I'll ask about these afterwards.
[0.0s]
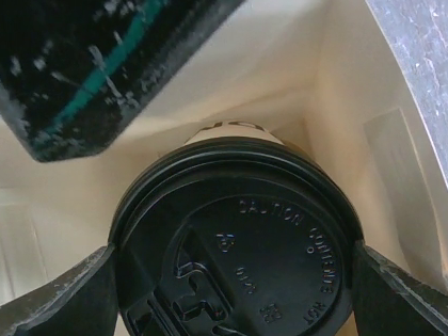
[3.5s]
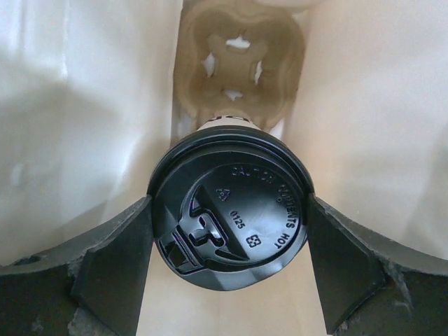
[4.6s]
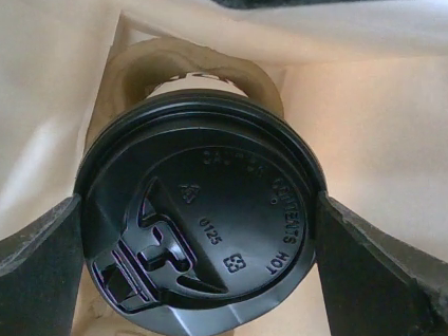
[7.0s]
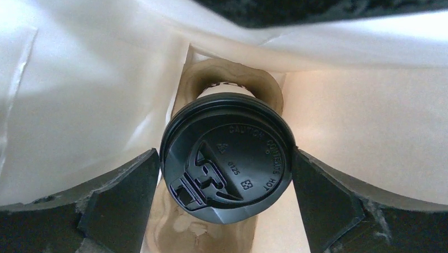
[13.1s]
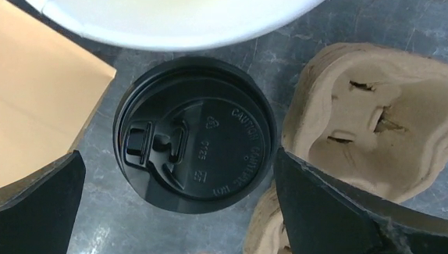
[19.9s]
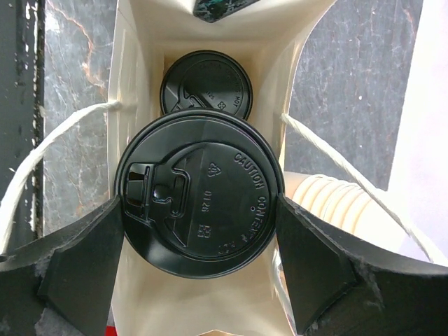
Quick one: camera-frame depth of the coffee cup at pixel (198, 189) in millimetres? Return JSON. {"result_mm": 145}
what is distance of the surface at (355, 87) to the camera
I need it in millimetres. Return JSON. {"result_mm": 601}
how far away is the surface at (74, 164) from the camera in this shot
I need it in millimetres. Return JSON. {"result_mm": 362}
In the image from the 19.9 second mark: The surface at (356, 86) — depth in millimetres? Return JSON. {"result_mm": 602}
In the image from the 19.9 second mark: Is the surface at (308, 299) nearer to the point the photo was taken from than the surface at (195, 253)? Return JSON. {"result": true}
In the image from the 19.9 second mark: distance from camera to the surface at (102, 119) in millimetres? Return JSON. {"result_mm": 370}
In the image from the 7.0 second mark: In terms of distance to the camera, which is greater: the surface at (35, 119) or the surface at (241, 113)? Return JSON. {"result": "surface at (35, 119)"}
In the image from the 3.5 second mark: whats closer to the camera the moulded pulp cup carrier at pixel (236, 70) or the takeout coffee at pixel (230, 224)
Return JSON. {"result": "takeout coffee"}
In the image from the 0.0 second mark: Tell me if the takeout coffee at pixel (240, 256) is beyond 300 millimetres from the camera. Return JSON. {"result": false}
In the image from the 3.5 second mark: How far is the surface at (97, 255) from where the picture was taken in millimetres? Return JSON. {"result_mm": 83}
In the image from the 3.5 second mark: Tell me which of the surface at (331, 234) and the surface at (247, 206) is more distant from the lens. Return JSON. {"result": "surface at (247, 206)"}
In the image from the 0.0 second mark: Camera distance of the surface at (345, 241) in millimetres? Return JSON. {"result_mm": 141}
